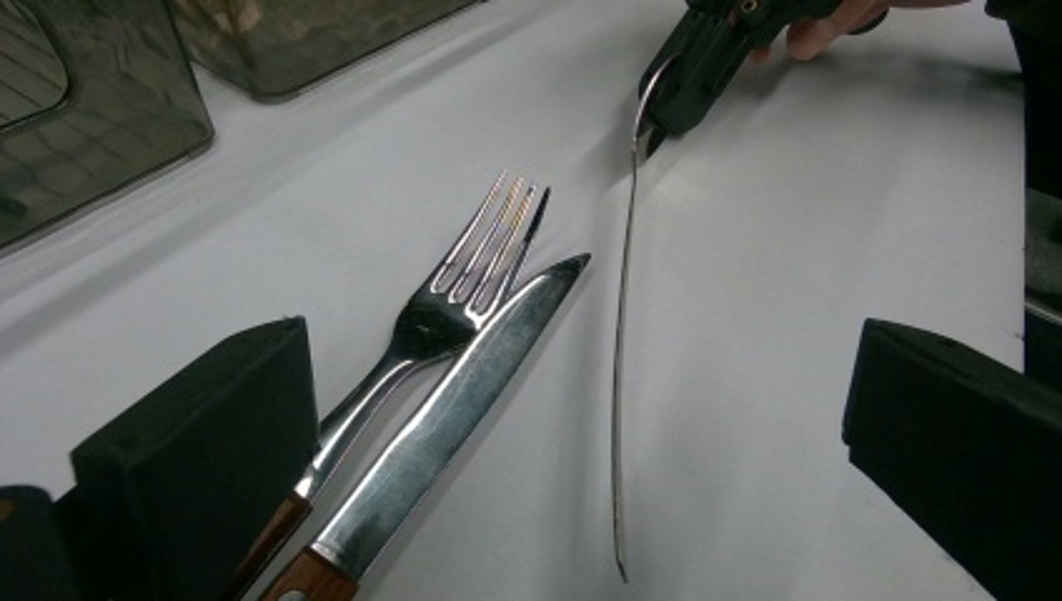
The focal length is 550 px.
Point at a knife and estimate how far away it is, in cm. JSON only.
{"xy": [334, 559], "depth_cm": 10.8}
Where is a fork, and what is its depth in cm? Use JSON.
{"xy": [462, 294], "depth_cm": 15.9}
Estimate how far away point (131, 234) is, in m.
0.159
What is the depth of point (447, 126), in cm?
21.1
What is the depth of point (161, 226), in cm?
16.2
